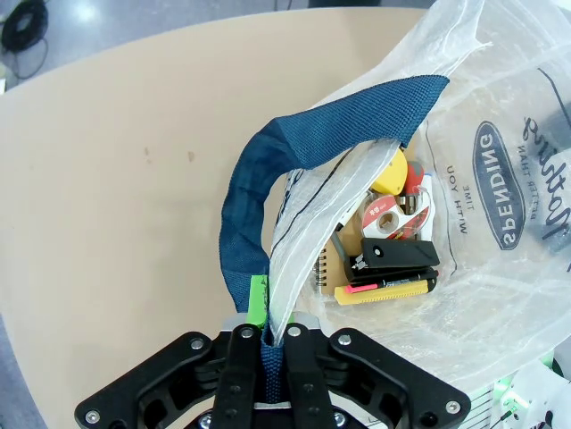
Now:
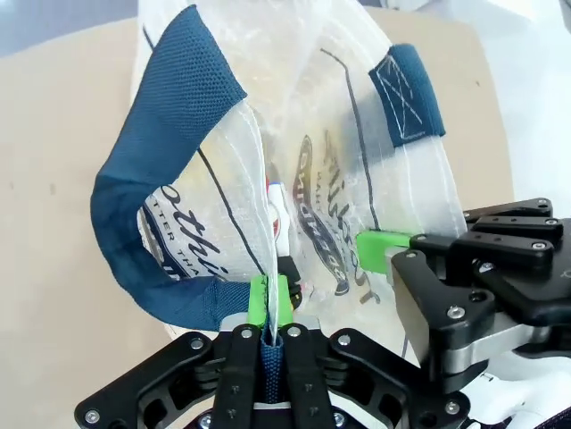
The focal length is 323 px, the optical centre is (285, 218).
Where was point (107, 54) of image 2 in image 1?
[247, 40]
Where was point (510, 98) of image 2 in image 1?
out of view
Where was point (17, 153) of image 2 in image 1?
[155, 119]
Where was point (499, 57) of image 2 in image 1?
out of view
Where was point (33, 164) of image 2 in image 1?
[172, 131]
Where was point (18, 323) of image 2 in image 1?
[134, 283]
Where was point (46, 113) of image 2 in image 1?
[188, 86]
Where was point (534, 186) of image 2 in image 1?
out of view
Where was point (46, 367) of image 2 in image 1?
[156, 331]
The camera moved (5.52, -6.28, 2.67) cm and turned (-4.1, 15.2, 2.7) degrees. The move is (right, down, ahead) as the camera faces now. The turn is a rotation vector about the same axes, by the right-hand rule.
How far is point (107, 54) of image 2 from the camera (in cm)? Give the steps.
Same point in image 1: (247, 40)
Lens distortion: too large to triangulate
Depth by eye ≈ 31.7 cm
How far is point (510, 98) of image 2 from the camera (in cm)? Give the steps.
Same point in image 1: out of view, so can't triangulate
Depth by eye ≈ 58.2 cm
